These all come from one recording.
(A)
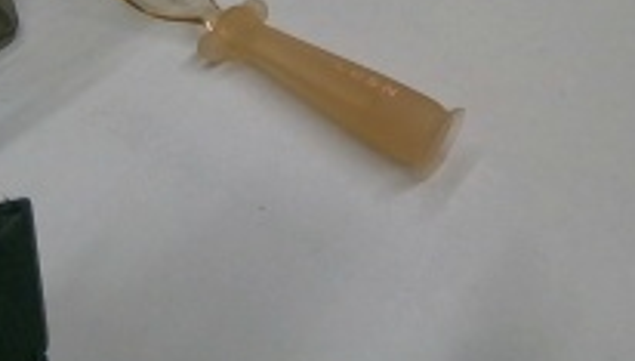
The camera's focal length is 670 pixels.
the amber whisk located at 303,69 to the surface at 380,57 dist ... 35 millimetres
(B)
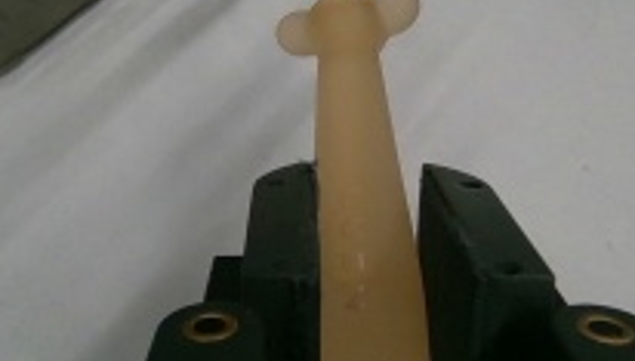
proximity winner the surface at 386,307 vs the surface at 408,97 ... the surface at 386,307
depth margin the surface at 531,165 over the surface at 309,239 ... 93 millimetres
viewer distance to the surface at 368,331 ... 81 millimetres
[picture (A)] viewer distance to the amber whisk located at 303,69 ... 188 millimetres
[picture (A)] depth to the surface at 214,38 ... 198 millimetres
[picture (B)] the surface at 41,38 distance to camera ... 173 millimetres
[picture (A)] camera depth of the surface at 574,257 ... 169 millimetres
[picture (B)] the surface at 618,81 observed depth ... 187 millimetres
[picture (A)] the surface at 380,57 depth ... 212 millimetres
